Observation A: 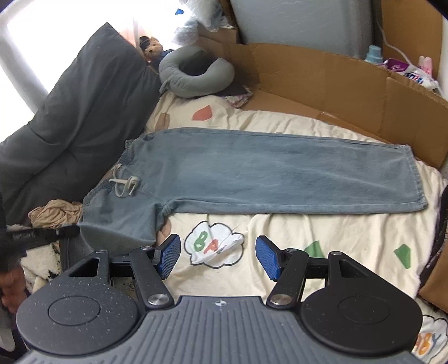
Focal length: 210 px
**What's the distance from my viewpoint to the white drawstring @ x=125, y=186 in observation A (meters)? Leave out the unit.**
0.629

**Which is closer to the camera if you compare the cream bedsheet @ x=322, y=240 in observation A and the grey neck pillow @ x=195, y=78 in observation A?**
cream bedsheet

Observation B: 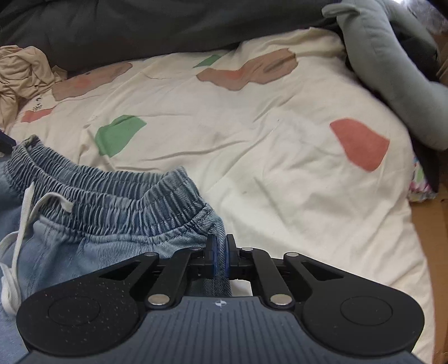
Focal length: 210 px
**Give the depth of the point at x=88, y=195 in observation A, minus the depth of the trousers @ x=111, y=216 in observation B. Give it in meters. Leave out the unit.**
0.509

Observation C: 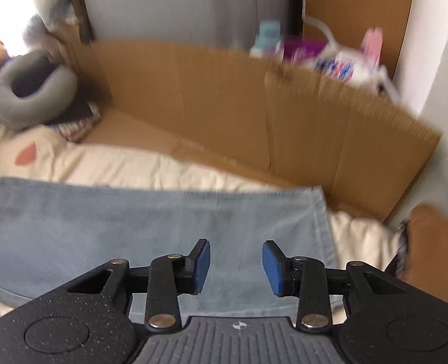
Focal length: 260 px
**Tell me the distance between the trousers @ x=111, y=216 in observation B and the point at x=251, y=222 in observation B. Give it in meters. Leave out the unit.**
0.121

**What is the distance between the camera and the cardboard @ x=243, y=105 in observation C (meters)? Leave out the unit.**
0.412

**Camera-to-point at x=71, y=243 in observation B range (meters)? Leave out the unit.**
0.140

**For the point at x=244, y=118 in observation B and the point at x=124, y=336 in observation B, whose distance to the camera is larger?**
point at x=244, y=118 in observation B

